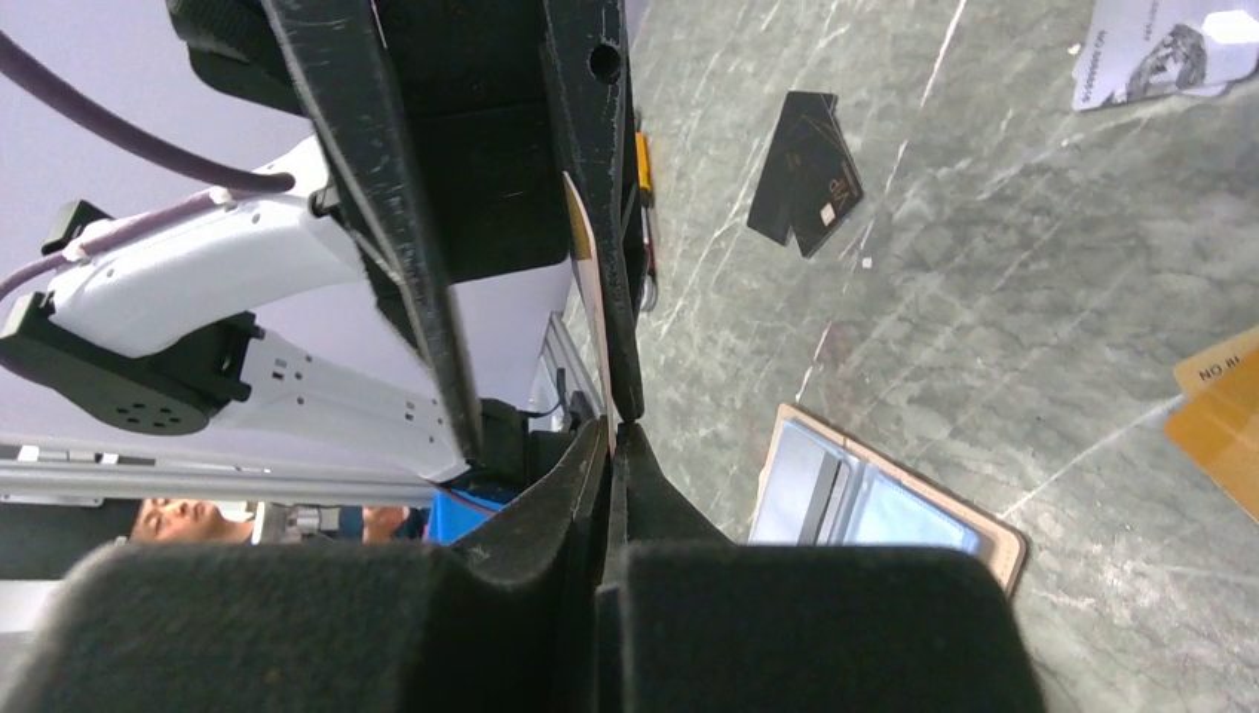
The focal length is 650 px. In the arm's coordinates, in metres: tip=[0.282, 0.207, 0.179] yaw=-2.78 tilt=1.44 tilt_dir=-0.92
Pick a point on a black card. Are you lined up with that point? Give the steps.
Black card: pixel (806, 170)
Spot straight below the gripper: (616, 434)
Gap right in the image ≈ -0.114 m (measured parallel to the ground, though from here the point appears right of the landing spot)
Gap up in the image ≈ 0.209 m
Image right, in the arm's axes = (cos(yaw), sin(yaw)) = (cos(-2.78), sin(-2.78)) = (-0.935, -0.354)
Image up, in the arm's axes = (-sin(yaw), cos(yaw)) = (0.354, -0.935)
Move = gap right × image right + gap up × image up = -0.114 × (-0.935, -0.354) + 0.209 × (0.354, -0.935) = (0.181, -0.155) m
Goal = tip + move = (0.282, 0.207) + (0.181, -0.155) = (0.463, 0.052) m
Length of the move = √(0.181² + (-0.155)²) = 0.238 m
Lined up (within 0.02 m)? 0.238 ≥ 0.02, so no
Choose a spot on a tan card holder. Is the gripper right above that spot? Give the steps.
Tan card holder: pixel (999, 539)
Spot straight below the gripper: (616, 434)
Gap right in the image ≈ -0.037 m (measured parallel to the ground, though from here the point appears right of the landing spot)
Gap up in the image ≈ -0.014 m
Image right, in the arm's axes = (cos(yaw), sin(yaw)) = (cos(-2.78), sin(-2.78)) = (-0.935, -0.354)
Image up, in the arm's axes = (-sin(yaw), cos(yaw)) = (0.354, -0.935)
Move = gap right × image right + gap up × image up = -0.037 × (-0.935, -0.354) + (-0.014) × (0.354, -0.935) = (0.030, 0.026) m
Goal = tip + move = (0.282, 0.207) + (0.030, 0.026) = (0.312, 0.233) m
Length of the move = √(0.030² + 0.026²) = 0.040 m
Lined up (within 0.02 m)? 0.040 ≥ 0.02, so no
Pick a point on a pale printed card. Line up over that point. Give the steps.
Pale printed card: pixel (1164, 45)
Spot straight below the gripper: (616, 434)
Gap right in the image ≈ 0.061 m
Gap up in the image ≈ 0.134 m
Image right, in the arm's axes = (cos(yaw), sin(yaw)) = (cos(-2.78), sin(-2.78)) = (-0.935, -0.354)
Image up, in the arm's axes = (-sin(yaw), cos(yaw)) = (0.354, -0.935)
Move = gap right × image right + gap up × image up = 0.061 × (-0.935, -0.354) + 0.134 × (0.354, -0.935) = (-0.010, -0.147) m
Goal = tip + move = (0.282, 0.207) + (-0.010, -0.147) = (0.272, 0.060) m
Length of the move = √((-0.010)² + (-0.147)²) = 0.147 m
Already lined up (within 0.02 m)? 0.147 ≥ 0.02, so no
